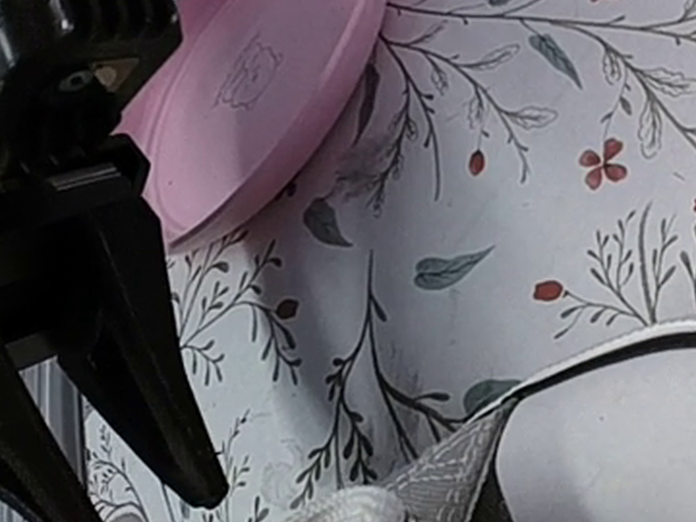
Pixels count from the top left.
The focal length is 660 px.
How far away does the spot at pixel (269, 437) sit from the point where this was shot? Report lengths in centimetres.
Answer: 21.4 centimetres
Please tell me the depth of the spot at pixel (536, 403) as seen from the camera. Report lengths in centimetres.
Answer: 14.4 centimetres
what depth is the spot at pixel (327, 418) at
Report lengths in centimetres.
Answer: 19.9 centimetres
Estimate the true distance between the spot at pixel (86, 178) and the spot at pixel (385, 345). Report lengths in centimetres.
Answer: 9.7 centimetres
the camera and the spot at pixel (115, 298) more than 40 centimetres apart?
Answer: No
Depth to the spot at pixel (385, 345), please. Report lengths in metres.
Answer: 0.193 metres
